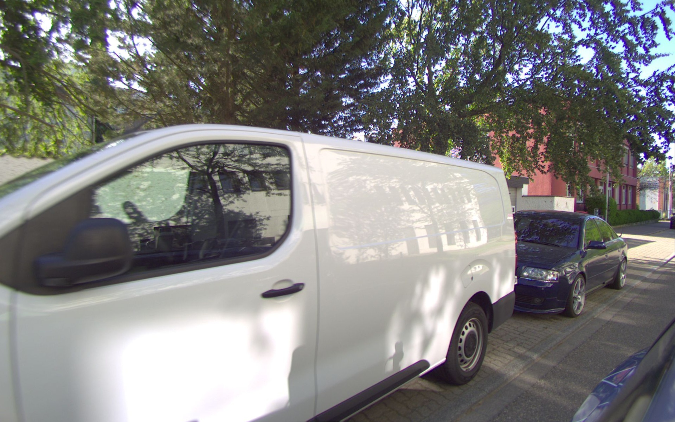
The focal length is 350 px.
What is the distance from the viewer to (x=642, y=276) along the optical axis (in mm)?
7635

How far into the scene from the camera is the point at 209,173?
5.28ft

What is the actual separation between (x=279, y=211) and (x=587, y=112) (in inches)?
365

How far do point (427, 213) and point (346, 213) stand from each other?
81cm

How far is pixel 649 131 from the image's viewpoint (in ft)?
23.0

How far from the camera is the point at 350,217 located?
205 cm

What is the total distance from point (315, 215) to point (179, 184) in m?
0.70

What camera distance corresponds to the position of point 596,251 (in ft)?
17.7

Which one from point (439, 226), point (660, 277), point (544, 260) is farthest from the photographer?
point (660, 277)

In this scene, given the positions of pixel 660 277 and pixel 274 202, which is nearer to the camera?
pixel 274 202

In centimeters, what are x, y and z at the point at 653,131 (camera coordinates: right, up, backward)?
(649, 147, -706)

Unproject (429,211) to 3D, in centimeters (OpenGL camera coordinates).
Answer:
(72, -3, -259)

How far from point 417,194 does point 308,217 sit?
3.31ft

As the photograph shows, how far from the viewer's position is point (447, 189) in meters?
2.77

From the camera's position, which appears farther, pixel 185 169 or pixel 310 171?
pixel 310 171

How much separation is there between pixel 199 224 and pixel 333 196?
2.10 feet

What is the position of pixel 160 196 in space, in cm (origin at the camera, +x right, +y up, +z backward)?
(-76, 5, -155)

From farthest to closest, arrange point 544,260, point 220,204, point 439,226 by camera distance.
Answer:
1. point 544,260
2. point 439,226
3. point 220,204

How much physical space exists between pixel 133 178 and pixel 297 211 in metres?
0.75

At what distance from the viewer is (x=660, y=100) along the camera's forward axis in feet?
26.7

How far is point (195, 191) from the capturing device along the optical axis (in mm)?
1543

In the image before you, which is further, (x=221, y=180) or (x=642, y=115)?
(x=642, y=115)

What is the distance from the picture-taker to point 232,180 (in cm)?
161
